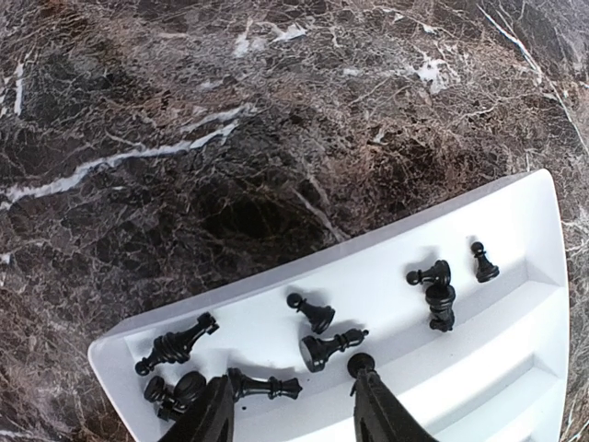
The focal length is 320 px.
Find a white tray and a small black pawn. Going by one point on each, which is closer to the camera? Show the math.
White tray: pixel (488, 379), depth ≈ 17.6 cm
Small black pawn: pixel (319, 317), depth ≈ 15.0 cm
Comparison: 15.0 < 17.6
Answer: small black pawn
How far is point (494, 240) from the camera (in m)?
0.173
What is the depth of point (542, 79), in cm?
18.4
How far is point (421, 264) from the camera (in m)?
0.167
